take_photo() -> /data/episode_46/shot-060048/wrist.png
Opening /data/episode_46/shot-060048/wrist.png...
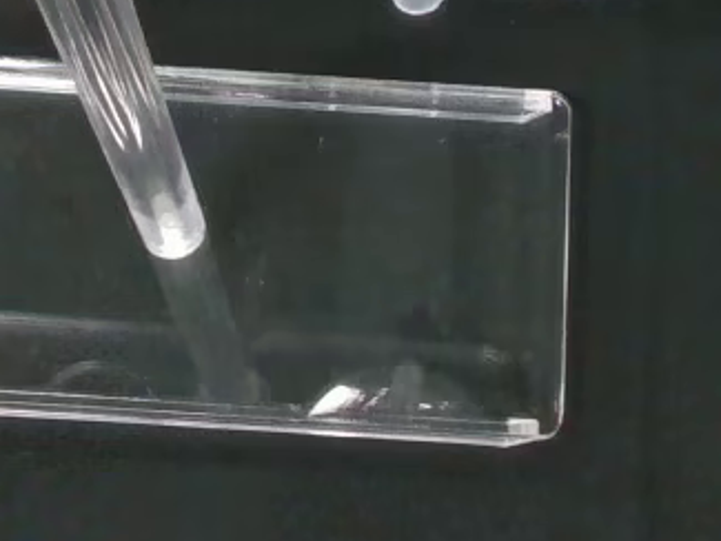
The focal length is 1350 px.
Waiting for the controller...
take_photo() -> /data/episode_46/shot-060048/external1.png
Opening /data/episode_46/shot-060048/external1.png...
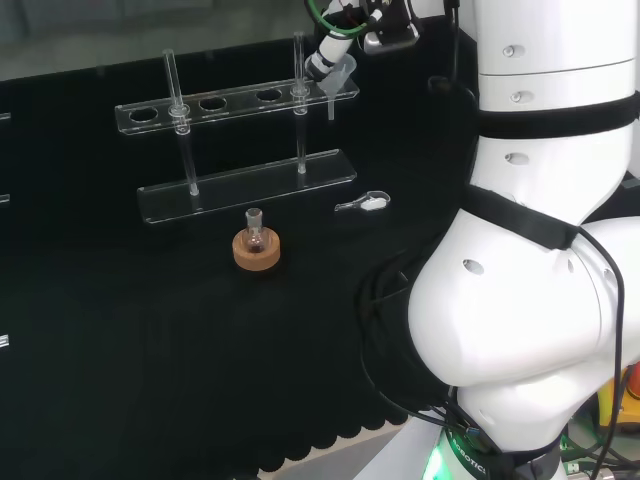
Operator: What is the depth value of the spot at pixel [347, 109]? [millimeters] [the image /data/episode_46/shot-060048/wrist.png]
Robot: 363
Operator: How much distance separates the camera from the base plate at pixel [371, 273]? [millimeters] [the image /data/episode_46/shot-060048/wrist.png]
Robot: 344
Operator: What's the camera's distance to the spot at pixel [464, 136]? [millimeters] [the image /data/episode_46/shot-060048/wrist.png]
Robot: 359
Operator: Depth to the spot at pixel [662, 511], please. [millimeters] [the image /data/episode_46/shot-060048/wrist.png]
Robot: 320
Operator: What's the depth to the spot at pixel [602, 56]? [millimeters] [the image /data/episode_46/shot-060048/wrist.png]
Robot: 370
